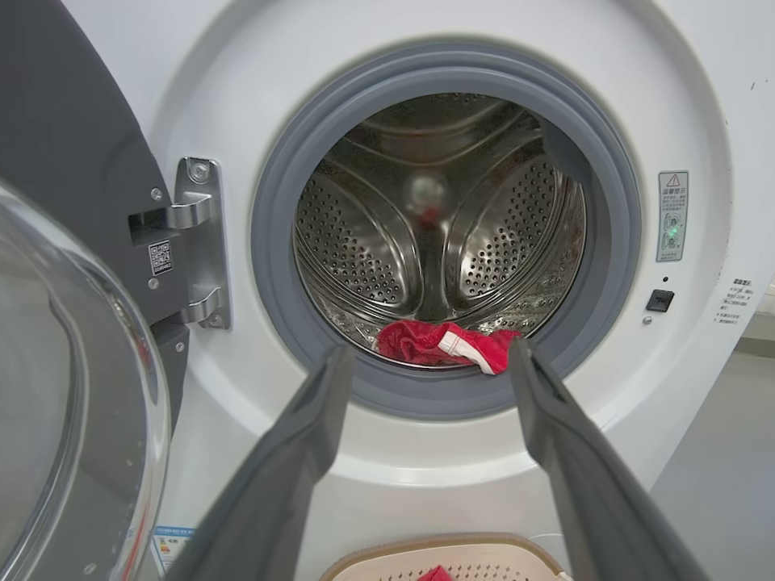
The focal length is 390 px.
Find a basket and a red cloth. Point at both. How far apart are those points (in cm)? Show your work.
Basket: pixel (479, 558), depth ≈ 46.3 cm
Red cloth: pixel (414, 341), depth ≈ 47.7 cm
Offset in the image plane ≈ 27.0 cm
Depth offset = 47.7 − 46.3 = 1.4 cm
Straight-line distance = √(offset in the image plane² + depth offset²) = √(27.0² + 1.4²) = 27.0 cm
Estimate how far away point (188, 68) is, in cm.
24.6
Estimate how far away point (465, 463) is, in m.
0.434
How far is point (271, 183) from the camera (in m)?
0.288
